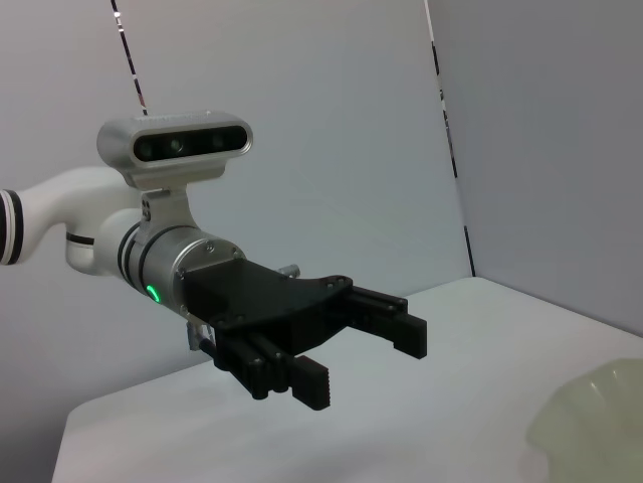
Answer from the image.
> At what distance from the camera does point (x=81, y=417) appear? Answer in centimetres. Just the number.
73.4
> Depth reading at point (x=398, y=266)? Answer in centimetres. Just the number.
90.3
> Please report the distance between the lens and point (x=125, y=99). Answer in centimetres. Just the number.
74.8
